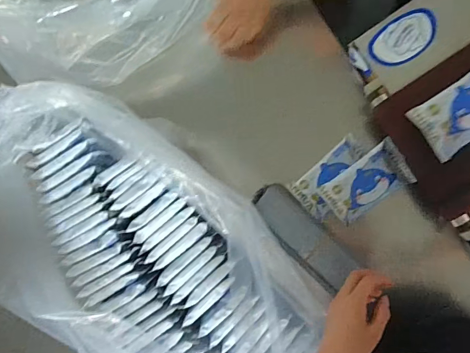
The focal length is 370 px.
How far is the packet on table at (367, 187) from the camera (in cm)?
60.9
